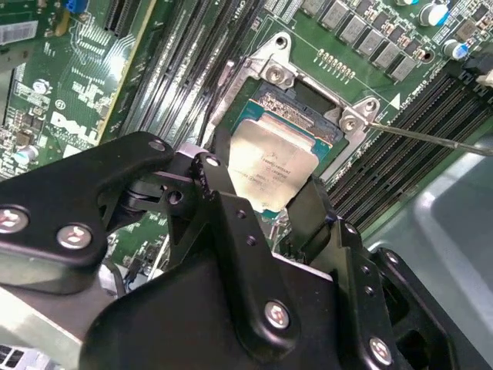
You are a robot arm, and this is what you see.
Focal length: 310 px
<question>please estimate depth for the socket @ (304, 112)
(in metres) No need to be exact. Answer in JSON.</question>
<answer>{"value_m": 0.16}</answer>
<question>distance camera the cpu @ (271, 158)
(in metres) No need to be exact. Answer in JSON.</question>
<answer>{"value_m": 0.14}</answer>
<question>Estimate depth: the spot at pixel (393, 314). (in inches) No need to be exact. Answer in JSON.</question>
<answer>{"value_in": 4}</answer>
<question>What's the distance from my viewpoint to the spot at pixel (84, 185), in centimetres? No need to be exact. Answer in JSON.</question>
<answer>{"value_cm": 7}</answer>
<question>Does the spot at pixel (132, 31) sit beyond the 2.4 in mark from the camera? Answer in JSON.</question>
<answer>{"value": true}</answer>
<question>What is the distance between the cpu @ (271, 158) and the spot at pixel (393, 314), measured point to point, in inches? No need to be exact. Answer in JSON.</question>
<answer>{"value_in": 3}</answer>
